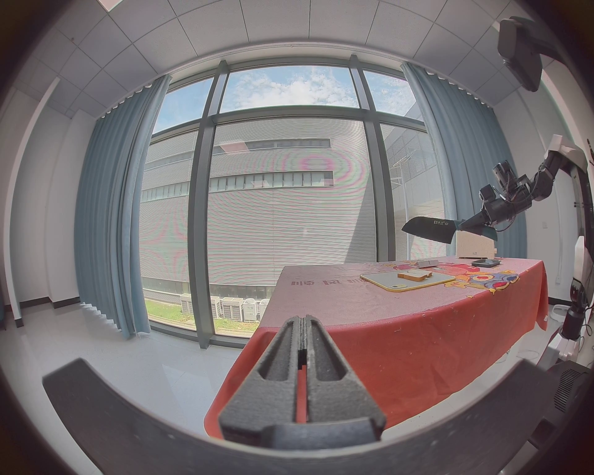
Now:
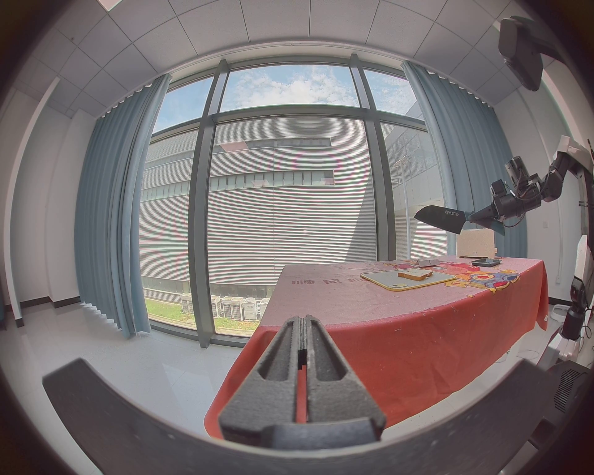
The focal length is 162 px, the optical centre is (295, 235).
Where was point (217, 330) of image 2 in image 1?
[217, 331]
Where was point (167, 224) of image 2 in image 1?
[166, 225]
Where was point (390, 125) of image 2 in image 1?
[390, 125]
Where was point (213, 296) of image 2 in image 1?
[213, 297]
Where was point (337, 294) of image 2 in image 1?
[336, 295]
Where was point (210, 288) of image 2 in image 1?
[210, 289]
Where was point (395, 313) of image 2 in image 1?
[395, 314]
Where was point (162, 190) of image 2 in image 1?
[162, 191]
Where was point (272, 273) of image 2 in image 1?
[272, 274]
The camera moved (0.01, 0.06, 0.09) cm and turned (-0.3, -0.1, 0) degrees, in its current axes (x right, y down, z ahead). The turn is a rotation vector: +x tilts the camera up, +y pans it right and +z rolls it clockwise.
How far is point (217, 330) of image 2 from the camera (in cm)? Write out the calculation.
Same point in image 1: (217, 331)
Lens distortion: too large to triangulate
Depth ~ 121.0 cm
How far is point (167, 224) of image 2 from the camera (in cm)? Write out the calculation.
Same point in image 1: (166, 225)
Lens distortion: too large to triangulate
Depth ~ 118.3 cm
